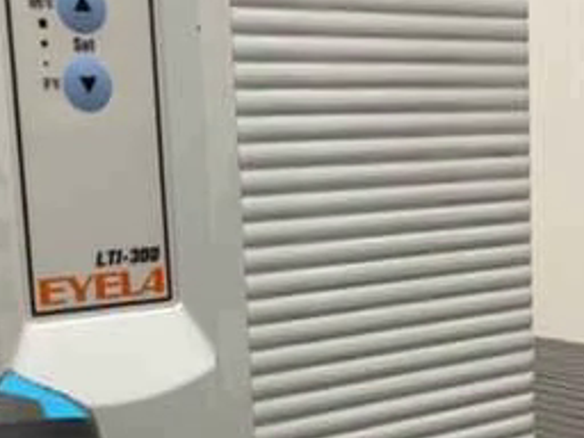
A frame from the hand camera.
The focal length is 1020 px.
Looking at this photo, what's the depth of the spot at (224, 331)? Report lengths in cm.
~28.0 centimetres.
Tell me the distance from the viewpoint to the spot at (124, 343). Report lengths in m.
~0.263 metres.
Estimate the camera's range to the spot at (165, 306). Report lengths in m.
~0.272 metres.
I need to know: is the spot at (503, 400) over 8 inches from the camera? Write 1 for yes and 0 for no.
1
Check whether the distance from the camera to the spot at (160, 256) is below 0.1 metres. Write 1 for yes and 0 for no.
0
